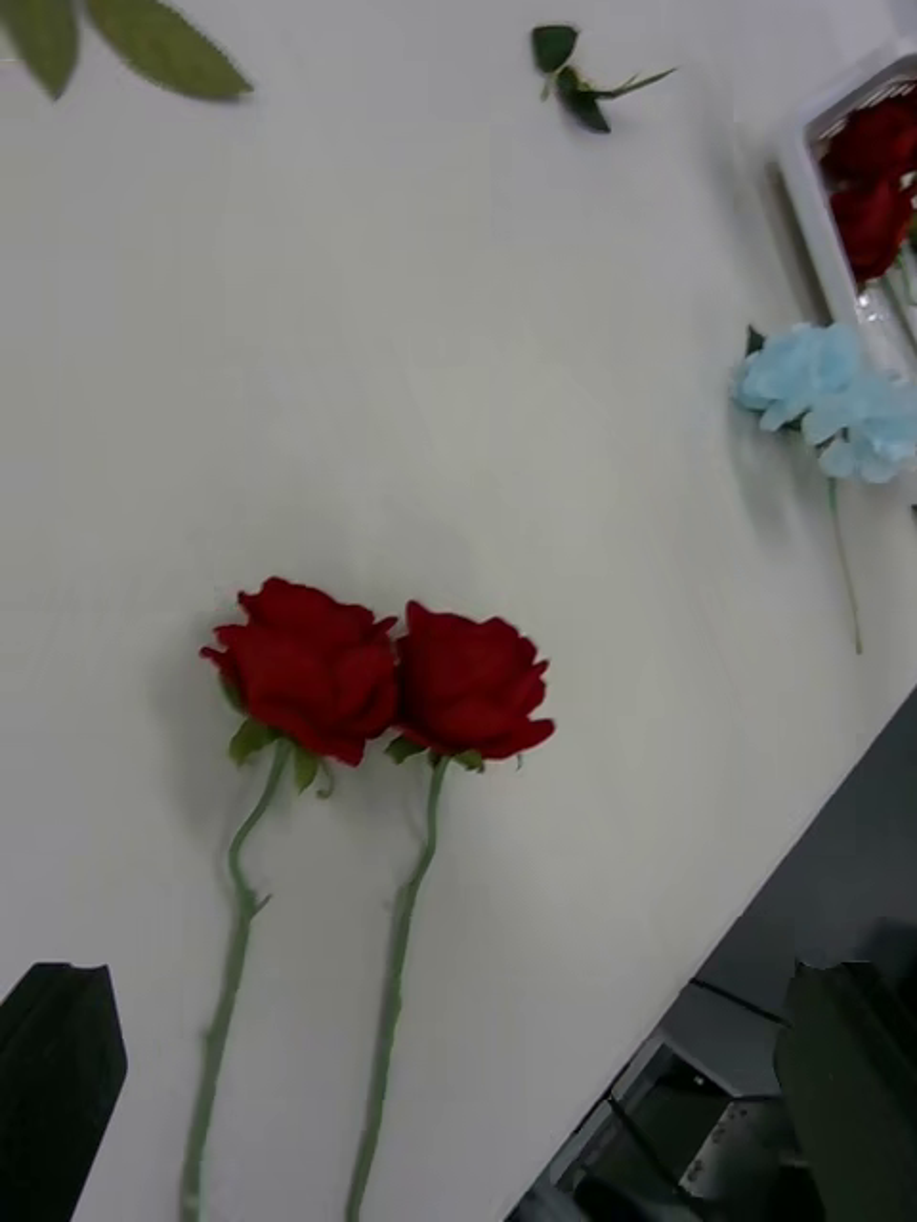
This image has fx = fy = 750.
Question: After the deep-red fake rose at 870,231 and the red flower at 310,669 trade places, the red flower at 310,669 ends up on which side of where it started in the image, left or right?
Answer: right

Question: Would pushing the red flower at 310,669 away from the deep-red fake rose at 870,231 send it rightward in this image?
Answer: no

